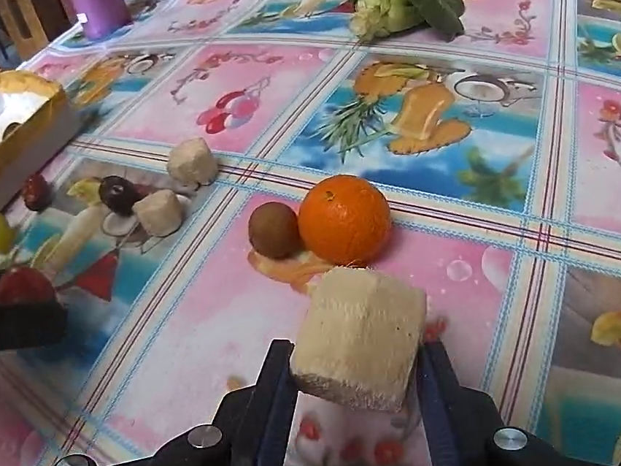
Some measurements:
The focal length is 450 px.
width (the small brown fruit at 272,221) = 2.0cm
